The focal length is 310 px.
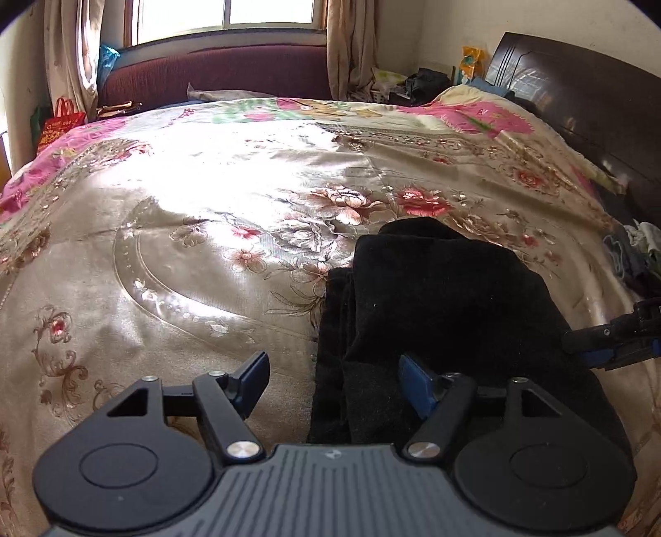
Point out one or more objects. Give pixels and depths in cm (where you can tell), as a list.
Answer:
- red bag (58, 124)
- bed (207, 231): 30.1 cm
- maroon couch (215, 74): 151.1 cm
- dark headboard (578, 112)
- black pants (446, 314): 17.7 cm

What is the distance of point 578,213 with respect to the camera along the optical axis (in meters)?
0.53

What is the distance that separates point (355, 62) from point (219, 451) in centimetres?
235.1

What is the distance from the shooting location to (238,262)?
10.66 inches

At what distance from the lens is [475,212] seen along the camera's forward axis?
17.29 inches

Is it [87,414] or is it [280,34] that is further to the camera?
[280,34]

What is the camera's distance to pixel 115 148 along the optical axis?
0.52 m

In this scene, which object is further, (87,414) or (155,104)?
(155,104)

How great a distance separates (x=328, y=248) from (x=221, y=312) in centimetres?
13.1

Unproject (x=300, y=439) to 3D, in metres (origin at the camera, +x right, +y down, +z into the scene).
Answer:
(-0.020, 0.091, 0.169)

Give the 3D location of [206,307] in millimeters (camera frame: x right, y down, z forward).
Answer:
(-100, 15, 229)

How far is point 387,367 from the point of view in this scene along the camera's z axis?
0.16m

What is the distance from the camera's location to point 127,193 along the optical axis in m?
0.34

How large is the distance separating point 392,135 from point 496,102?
626 millimetres

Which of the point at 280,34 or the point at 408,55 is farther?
the point at 408,55

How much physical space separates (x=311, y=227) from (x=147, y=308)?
196 millimetres

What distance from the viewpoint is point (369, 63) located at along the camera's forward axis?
1.75 meters

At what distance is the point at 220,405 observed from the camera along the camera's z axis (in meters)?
0.08
